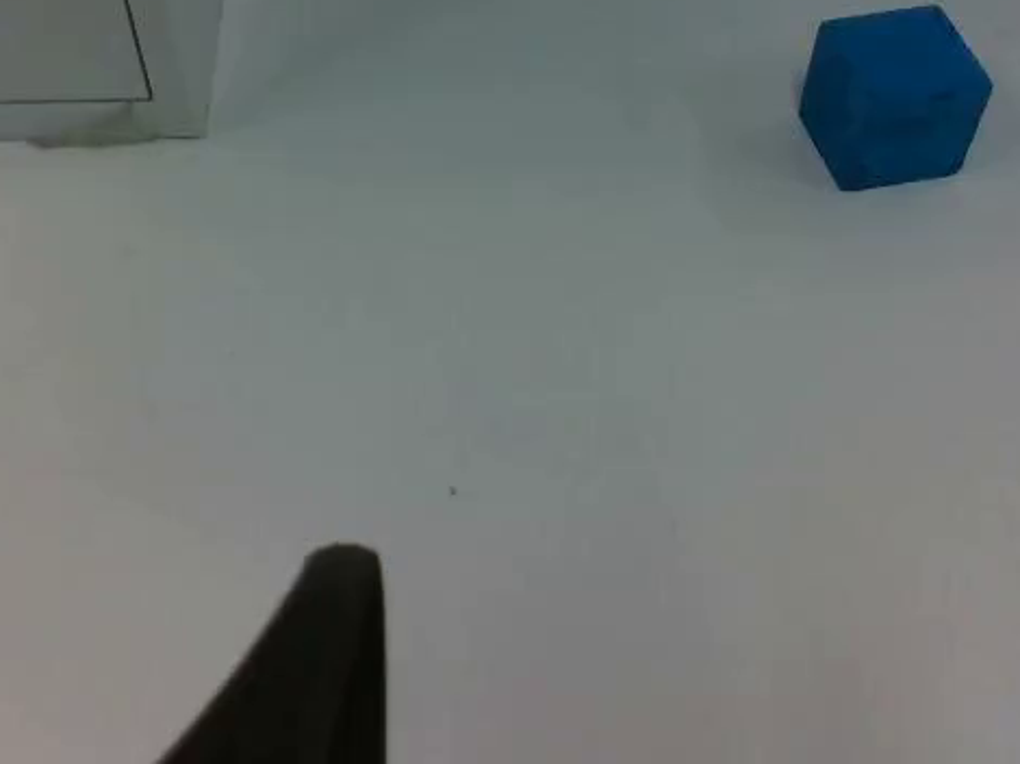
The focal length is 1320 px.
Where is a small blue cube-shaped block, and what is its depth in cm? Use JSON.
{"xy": [899, 92], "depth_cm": 49.9}
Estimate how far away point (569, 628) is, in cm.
41.9
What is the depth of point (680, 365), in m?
0.483
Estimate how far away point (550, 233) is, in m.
0.526
